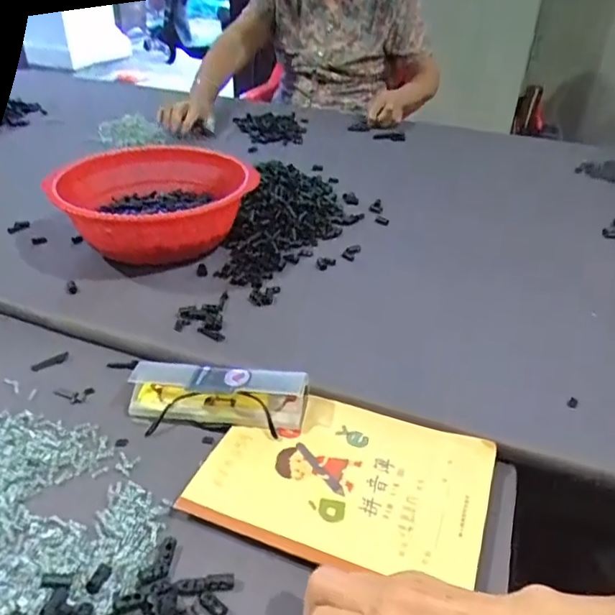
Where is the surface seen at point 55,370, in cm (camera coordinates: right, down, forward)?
(-24.5, 6.1, 53.3)

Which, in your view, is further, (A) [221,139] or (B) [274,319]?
(A) [221,139]

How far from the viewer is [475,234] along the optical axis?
1171 millimetres

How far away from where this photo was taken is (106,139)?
3.625ft

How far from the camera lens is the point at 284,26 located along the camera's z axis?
145.2cm

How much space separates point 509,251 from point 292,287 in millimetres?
613

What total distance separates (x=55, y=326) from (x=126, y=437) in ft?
0.624

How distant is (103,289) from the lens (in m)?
0.628

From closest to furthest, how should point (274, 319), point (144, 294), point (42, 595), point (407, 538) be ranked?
point (42, 595), point (407, 538), point (144, 294), point (274, 319)

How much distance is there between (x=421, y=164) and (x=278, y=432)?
0.829m

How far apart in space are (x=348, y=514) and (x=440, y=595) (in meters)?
0.106

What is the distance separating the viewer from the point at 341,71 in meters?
1.444

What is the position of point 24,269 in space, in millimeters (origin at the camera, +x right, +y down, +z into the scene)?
(-345, -46, 668)

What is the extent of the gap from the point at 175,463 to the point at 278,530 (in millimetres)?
111

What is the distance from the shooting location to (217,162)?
743mm

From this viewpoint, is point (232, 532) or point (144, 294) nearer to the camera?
point (232, 532)

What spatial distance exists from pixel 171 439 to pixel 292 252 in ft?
1.030

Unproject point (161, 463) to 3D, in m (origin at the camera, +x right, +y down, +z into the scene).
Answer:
(-0.119, 0.127, 0.444)

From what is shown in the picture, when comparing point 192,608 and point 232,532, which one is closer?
point 192,608

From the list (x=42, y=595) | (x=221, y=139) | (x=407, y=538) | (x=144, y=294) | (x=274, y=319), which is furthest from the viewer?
(x=221, y=139)

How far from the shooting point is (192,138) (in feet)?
3.628

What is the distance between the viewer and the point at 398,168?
113.6 cm

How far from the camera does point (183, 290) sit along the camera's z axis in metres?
0.619
